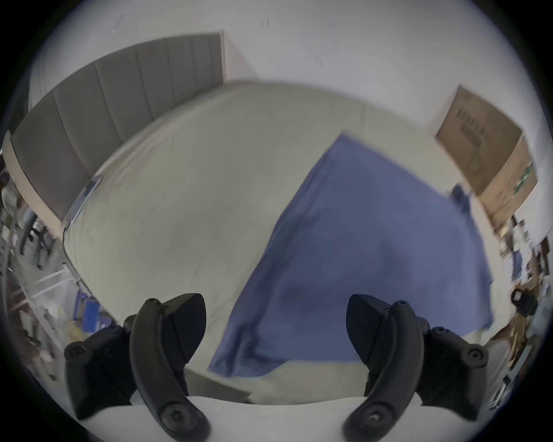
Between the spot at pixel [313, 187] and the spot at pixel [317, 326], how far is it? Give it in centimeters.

19.9

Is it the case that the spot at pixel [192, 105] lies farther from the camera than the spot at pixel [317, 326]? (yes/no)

yes

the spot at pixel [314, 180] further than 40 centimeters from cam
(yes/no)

no

